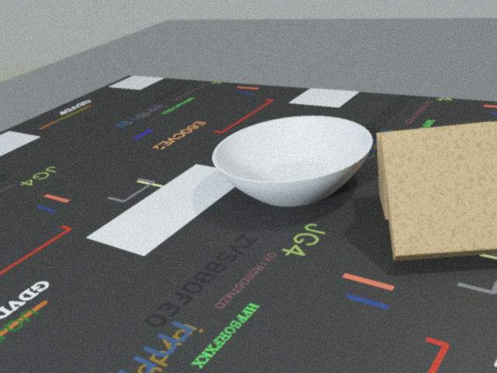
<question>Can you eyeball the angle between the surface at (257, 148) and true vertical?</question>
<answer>About 39 deg</answer>
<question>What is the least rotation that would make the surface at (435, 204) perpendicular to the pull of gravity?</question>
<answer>About 45 deg</answer>
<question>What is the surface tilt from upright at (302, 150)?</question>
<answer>About 44 deg</answer>
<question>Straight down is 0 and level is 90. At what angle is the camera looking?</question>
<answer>About 63 deg</answer>
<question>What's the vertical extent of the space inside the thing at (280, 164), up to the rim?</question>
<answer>About 38 mm</answer>
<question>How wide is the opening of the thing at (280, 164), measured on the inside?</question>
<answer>About 148 mm</answer>
